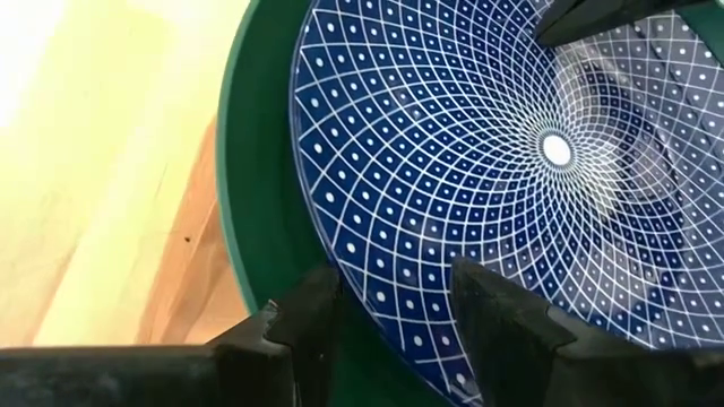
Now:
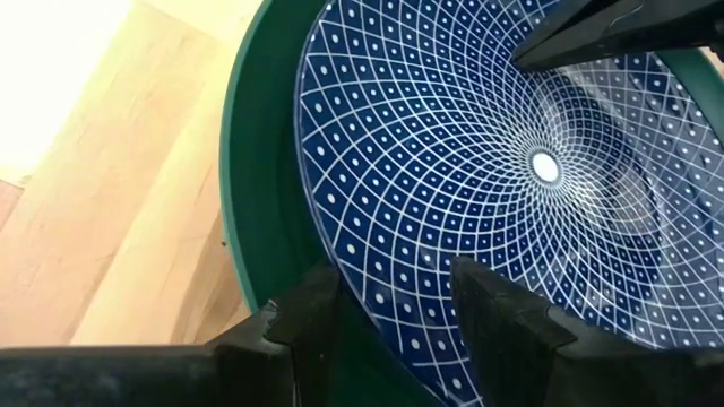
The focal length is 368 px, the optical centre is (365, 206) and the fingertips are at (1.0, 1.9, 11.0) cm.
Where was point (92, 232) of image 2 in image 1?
[46, 232]
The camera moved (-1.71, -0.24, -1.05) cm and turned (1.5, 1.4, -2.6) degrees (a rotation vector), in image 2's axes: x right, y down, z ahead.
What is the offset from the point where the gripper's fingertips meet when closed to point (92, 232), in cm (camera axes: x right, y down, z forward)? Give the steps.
In image 1: (46, 232)
Lens distortion: small
With the camera's turn undone = (46, 232) rotated by (-1.5, -1.4, 2.6) degrees = (28, 227)
Parallax in x = 28 - 92 = -64 px
Pixels from centre = 28 - 365 = -337 px
Depth = (focal length * move right - pixels from centre * move ahead) / parallax = (368 * (-1.71) - (-337) * (-1.05)) / (-64) = (-629.28 - 353.85) / (-64) = -983.13 / (-64) = 15.4 cm
Right of the camera: about -11.6 cm
Down from the camera: about 1.1 cm
From the fingertips = (right, down, depth) - fingertips = (-11.6, 1.1, 15.4) - (1.0, 1.9, 11.0) = (-12.6, -0.8, 4.4) cm
Between the fingers? no
